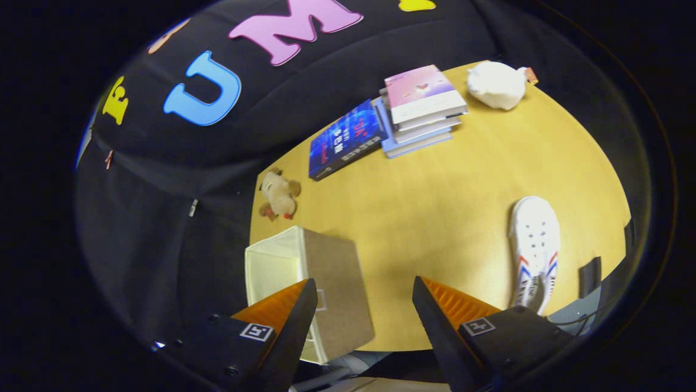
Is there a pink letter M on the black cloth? Yes, there is.
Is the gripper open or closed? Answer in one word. Open
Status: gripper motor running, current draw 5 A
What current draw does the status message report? The reported current draw is 5 A.
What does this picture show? A gripper reaches over a yellow wooden table holding books, a white shoe, a small plush toy, a white bundle and a pale bin, with colorful letters on a black cloth behind it.
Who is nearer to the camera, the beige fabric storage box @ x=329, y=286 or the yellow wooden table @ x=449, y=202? beige fabric storage box
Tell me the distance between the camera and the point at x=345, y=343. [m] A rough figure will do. 0.23
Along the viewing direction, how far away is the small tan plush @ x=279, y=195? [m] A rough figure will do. 0.60
